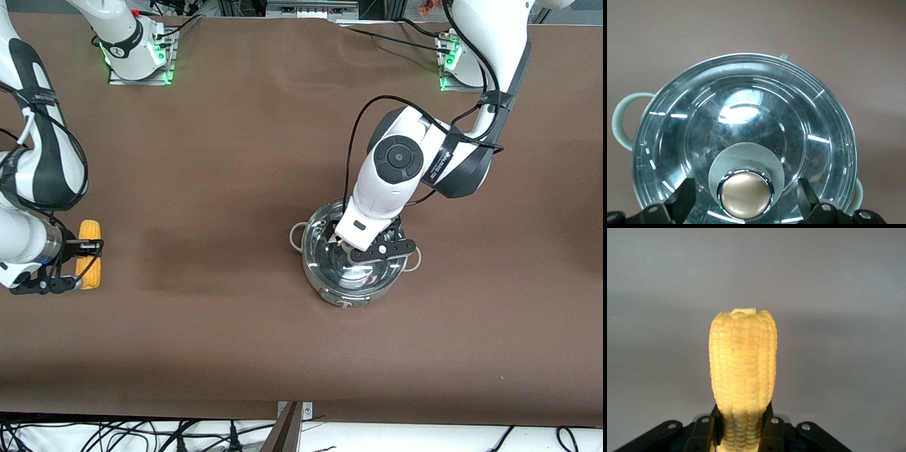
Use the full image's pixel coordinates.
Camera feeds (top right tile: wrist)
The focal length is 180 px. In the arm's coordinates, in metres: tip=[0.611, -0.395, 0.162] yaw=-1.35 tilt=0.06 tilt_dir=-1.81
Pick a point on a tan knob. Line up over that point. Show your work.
Tan knob: pixel (745, 194)
Where the gripper would land: (746, 182)
Offset right in the image ~ -0.001 m
Offset up in the image ~ 0.004 m
Image right, in the arm's axes = (cos(yaw), sin(yaw)) = (cos(-1.35), sin(-1.35)) = (0.219, -0.976)
Image up, in the arm's axes = (-sin(yaw), cos(yaw)) = (0.976, 0.219)
Move = offset right * image right + offset up * image up = -0.001 * (0.219, -0.976) + 0.004 * (0.976, 0.219) = (0.004, 0.002) m
New position = tip + move = (0.611, -0.395) + (0.004, 0.002) = (0.615, -0.393) m
Length of the move = sqrt(0.004**2 + 0.002**2) = 0.004 m
Lined up before the move (within 0.02 m)? 0.004 < 0.02, so yes
